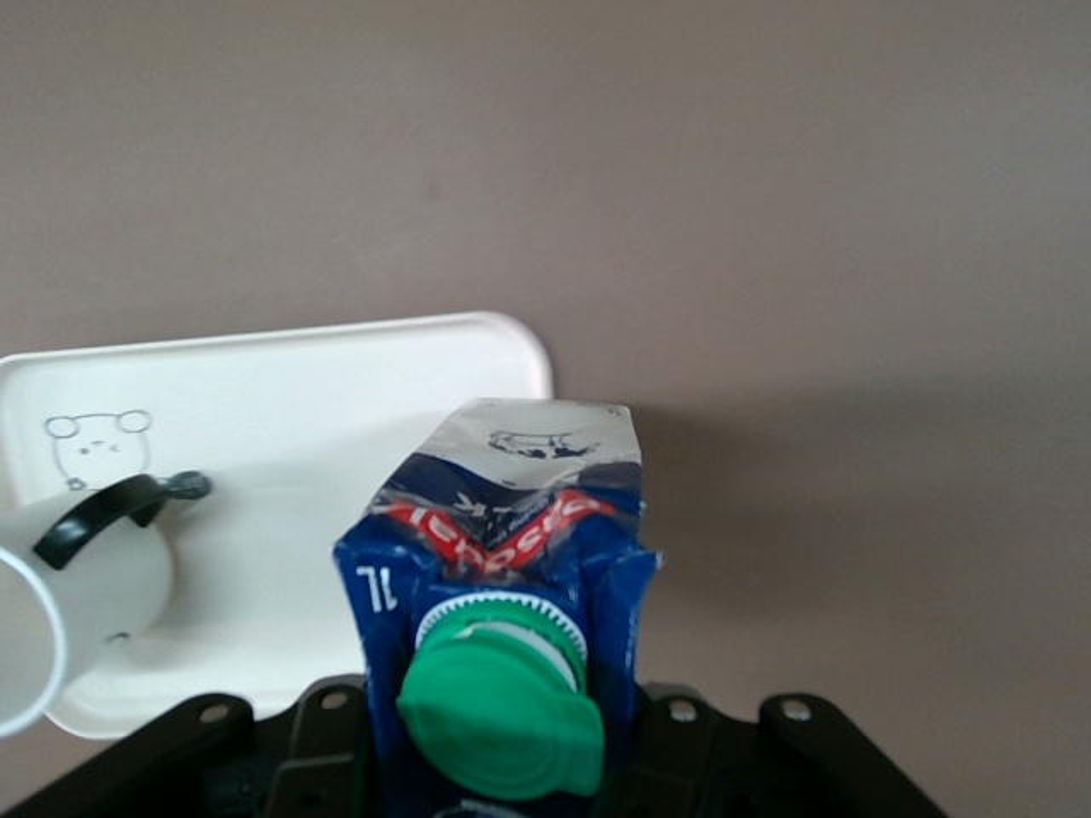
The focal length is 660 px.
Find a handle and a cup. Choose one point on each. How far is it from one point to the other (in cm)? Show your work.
Handle: at (138, 498), depth ≈ 30.9 cm
Cup: at (77, 595), depth ≈ 28.3 cm
Offset across the image ≈ 4.0 cm
Depth offset = 30.9 - 28.3 = 2.6 cm
Total distance = sqrt(offset across the image^2 + depth offset^2) = sqrt(4.0^2 + 2.6^2) = 4.8 cm
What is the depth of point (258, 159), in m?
0.334
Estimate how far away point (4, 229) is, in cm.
34.6
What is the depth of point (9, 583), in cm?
28.9
